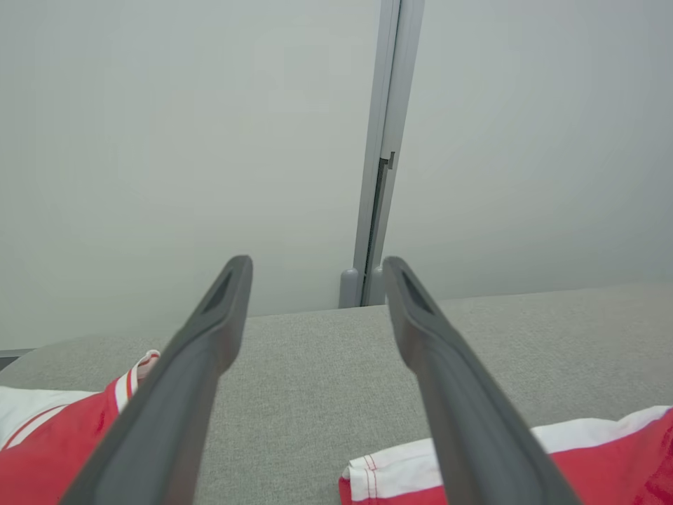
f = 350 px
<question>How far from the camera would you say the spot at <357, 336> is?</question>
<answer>Its depth is about 42.4 centimeters.</answer>
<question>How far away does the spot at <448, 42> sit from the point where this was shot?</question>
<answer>It's roughly 56.2 centimeters from the lens.</answer>
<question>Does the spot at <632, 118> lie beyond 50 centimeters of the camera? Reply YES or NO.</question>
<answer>YES</answer>
